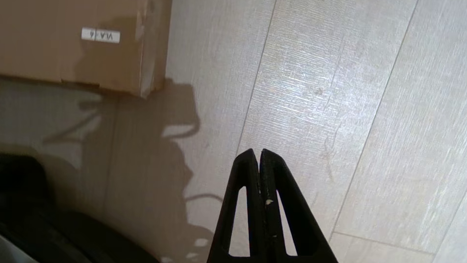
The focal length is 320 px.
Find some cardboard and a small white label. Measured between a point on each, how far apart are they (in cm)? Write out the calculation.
Cardboard: pixel (38, 36), depth ~ 32.9 cm
Small white label: pixel (99, 35), depth ~ 32.8 cm
Gap in the image plane ~ 6.5 cm
Depth gap = 32.9 - 32.8 = 0.1 cm
Total distance = sqrt(gap in the image plane**2 + depth gap**2) = sqrt(6.5**2 + 0.1**2) = 6.5 cm
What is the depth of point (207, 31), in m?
0.47
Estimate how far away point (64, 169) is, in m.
0.54
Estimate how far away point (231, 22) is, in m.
0.46
